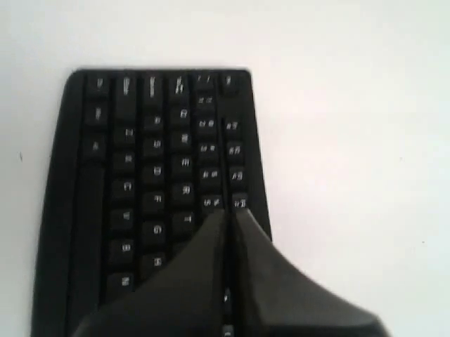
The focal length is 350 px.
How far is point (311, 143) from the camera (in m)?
0.28
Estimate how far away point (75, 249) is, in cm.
21.0
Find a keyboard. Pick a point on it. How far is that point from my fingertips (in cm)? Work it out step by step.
Where the fingertips would meet: at (229, 251), depth ≈ 12.0 cm
Keyboard: at (155, 151), depth ≈ 23.8 cm
Forward = object depth − fingertip depth = 23.8 − 12.0 = 11.8 cm
Right of the fingertips ≈ -4.9 cm
Down from the fingertips ≈ -3.6 cm
Straight-line distance = √(forward² + right² + down²) = √(11.8² + (-4.9)² + (-3.6)²) = 13.3 cm
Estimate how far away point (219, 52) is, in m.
0.30
